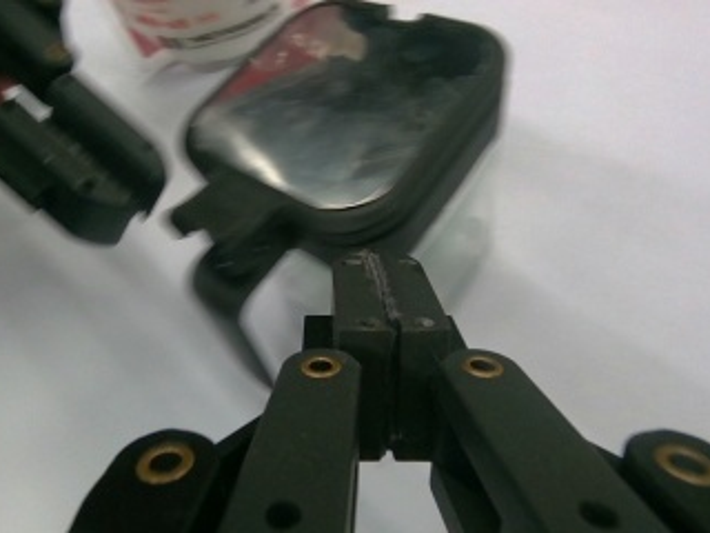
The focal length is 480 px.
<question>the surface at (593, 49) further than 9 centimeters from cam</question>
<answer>yes</answer>
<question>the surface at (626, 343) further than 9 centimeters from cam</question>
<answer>yes</answer>
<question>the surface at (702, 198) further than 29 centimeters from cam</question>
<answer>no</answer>
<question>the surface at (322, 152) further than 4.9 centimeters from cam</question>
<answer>yes</answer>
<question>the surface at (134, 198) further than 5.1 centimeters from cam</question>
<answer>yes</answer>
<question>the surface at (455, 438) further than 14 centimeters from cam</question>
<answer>no</answer>
